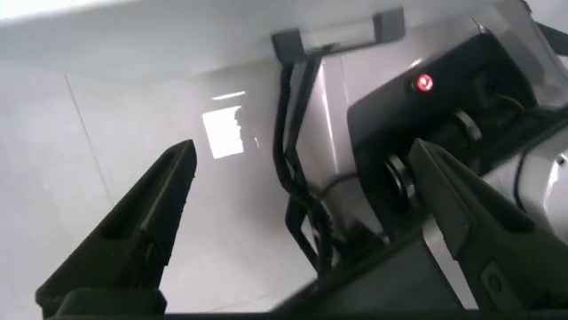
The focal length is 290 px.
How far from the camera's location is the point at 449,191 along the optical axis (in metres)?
0.098

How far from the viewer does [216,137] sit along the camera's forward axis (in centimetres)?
62.5

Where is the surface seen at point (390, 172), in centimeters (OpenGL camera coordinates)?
(16.2, -1.1, -42.8)

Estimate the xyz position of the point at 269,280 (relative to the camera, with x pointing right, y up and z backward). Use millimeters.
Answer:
(-31, -289, -719)

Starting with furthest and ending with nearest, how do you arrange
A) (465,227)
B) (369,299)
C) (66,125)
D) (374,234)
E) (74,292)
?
(66,125), (374,234), (369,299), (465,227), (74,292)

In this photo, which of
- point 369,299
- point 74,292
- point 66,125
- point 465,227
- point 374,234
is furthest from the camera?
point 66,125

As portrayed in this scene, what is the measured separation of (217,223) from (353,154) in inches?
15.29

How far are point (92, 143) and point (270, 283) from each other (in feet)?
1.696

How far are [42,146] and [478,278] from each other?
768 mm

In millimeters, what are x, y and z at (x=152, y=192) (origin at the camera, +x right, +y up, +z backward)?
(-45, -10, -100)

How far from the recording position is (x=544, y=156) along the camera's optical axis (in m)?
0.219

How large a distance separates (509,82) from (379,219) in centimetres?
27.0

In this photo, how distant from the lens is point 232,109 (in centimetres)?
61.6

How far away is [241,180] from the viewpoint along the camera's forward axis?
2.132ft

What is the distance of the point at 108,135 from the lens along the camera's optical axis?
607mm

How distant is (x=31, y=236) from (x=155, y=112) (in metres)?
0.403

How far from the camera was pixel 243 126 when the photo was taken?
24.63 inches

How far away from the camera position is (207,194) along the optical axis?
652 mm

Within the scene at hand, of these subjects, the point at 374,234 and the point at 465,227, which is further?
the point at 374,234

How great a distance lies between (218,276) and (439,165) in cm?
68.7

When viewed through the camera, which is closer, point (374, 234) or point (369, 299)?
point (369, 299)

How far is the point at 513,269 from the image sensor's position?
72mm

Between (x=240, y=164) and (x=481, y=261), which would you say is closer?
(x=481, y=261)
